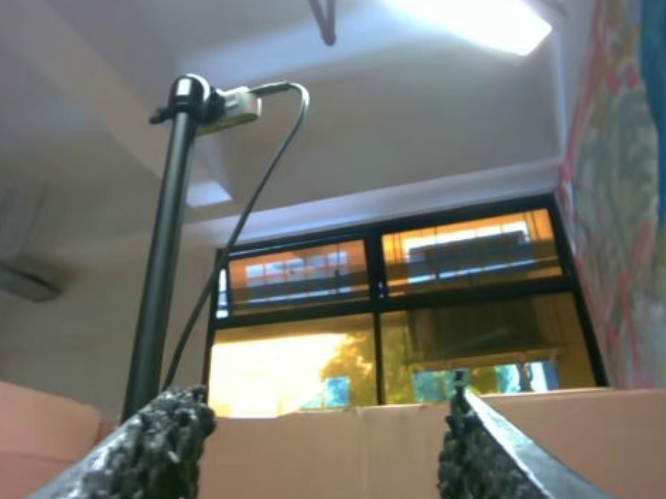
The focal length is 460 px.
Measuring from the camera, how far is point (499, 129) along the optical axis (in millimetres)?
2762

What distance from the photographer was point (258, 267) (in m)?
3.758

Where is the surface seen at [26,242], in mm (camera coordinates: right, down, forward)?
(-2537, -59, 3733)

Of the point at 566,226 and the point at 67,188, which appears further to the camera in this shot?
the point at 67,188

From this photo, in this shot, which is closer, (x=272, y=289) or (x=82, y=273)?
(x=272, y=289)

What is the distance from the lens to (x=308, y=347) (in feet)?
11.137

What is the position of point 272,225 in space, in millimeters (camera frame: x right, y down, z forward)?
(-461, -183, 3478)

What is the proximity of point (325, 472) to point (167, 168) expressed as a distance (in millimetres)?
882

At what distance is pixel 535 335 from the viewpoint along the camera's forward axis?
2884mm

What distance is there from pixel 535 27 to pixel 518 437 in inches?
66.37

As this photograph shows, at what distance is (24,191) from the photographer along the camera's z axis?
150.03 inches

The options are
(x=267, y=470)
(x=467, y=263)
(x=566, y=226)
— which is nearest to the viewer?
(x=267, y=470)

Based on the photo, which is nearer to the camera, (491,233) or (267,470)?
(267,470)

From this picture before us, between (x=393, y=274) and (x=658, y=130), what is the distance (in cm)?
211.4

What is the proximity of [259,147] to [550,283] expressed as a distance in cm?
218.3

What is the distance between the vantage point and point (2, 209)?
3.859 meters

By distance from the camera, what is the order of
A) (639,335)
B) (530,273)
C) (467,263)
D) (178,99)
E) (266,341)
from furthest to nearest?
(266,341), (467,263), (530,273), (639,335), (178,99)

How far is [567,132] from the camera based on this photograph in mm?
2380

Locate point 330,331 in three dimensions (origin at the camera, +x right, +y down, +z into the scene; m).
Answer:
(-0.022, 0.603, 3.388)

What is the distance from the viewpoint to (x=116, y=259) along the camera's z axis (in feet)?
12.535

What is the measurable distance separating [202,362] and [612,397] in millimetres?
3020

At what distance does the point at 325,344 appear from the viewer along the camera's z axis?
336.7cm

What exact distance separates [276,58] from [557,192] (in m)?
1.855
